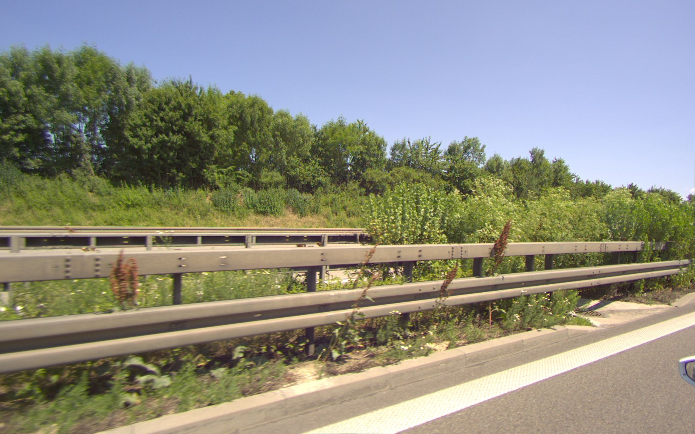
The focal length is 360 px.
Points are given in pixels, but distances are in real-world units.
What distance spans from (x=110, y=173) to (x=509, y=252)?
30047 millimetres

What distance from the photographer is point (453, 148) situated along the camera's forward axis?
146 feet

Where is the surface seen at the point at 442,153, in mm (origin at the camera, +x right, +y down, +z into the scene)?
(11093, -7578, 42801)

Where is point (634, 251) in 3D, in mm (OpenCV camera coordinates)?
(6148, 654, 7700)

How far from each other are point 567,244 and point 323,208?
25.5 metres

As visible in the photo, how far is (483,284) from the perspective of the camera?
15.8 ft

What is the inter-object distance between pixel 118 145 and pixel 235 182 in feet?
27.7

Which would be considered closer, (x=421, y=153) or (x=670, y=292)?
(x=670, y=292)

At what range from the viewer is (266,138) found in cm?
3060

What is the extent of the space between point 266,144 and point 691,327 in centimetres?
3171

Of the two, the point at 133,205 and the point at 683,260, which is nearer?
the point at 683,260

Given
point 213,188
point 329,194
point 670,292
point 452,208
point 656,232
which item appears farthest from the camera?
point 329,194

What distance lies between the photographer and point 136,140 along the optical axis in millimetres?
23778

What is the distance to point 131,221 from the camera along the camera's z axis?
22.0 metres

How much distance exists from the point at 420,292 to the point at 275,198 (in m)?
25.3

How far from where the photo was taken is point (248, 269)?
3623 mm

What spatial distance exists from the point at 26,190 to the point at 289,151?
1817cm

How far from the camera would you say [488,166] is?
46.2 m

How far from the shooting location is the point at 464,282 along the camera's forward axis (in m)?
4.52

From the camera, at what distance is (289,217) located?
2811cm

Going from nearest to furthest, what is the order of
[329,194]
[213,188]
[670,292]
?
[670,292], [213,188], [329,194]

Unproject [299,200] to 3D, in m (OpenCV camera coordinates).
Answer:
(-4.12, -1.53, 29.29)

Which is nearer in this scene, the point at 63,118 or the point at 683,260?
the point at 683,260
